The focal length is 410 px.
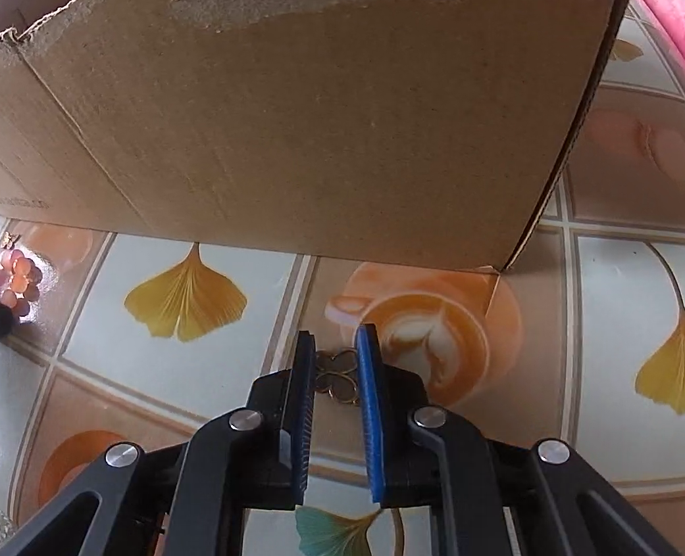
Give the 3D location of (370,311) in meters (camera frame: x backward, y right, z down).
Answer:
(-0.140, 0.010, 0.012)

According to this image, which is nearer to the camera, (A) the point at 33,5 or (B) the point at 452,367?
(B) the point at 452,367

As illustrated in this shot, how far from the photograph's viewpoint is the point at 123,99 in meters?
0.087

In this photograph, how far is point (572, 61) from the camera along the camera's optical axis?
2.32 inches

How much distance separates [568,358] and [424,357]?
5.1 centimetres

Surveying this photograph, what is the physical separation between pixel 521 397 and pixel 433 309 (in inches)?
1.71

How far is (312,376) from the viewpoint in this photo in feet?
0.352

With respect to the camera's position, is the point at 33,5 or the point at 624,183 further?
the point at 33,5

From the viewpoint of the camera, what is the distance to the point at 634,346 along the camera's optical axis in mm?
117

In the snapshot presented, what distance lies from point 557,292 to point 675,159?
0.108 metres

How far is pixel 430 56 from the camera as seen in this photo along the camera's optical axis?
6.6 centimetres

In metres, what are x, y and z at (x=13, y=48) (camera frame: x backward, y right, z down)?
(-0.067, -0.088, -0.059)

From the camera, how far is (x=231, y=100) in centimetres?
8.5

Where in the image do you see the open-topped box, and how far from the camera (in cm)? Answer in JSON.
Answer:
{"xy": [272, 87], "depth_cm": 7.9}

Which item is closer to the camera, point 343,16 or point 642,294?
point 343,16

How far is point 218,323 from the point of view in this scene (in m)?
0.143

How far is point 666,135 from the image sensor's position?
15.1 centimetres

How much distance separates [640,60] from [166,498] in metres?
0.311
